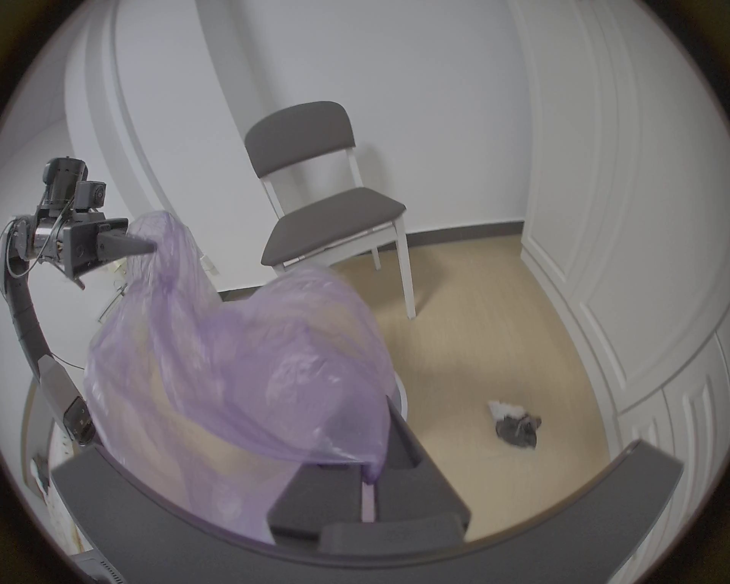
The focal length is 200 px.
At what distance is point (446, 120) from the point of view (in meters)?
0.642

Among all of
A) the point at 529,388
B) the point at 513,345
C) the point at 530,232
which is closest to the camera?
the point at 529,388

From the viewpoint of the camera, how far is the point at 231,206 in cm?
73.2

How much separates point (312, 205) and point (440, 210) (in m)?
0.654

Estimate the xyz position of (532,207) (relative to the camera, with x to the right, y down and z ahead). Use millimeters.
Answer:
(693, -353, 620)

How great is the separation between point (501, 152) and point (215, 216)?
138.8cm

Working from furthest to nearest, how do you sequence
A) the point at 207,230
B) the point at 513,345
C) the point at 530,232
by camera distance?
the point at 207,230, the point at 530,232, the point at 513,345

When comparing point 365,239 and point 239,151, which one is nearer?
point 365,239

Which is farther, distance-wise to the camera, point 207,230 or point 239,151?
point 207,230

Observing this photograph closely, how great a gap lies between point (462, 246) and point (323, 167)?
0.836 m

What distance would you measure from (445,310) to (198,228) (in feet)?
4.140

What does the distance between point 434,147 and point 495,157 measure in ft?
0.988

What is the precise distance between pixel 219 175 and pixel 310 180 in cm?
43.5

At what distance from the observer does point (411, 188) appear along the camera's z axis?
88.4 centimetres

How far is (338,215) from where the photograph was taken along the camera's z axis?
0.515 metres

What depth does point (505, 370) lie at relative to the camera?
1.662 ft

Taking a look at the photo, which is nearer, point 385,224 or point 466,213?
point 385,224

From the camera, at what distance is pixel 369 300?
88.4 centimetres

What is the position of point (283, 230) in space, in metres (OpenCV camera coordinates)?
(-0.245, -0.184, 0.552)

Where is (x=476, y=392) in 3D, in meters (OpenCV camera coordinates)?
(0.327, 0.293, 0.493)

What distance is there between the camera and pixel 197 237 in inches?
33.66

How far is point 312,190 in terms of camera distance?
0.935 metres

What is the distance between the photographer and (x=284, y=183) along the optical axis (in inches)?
31.21
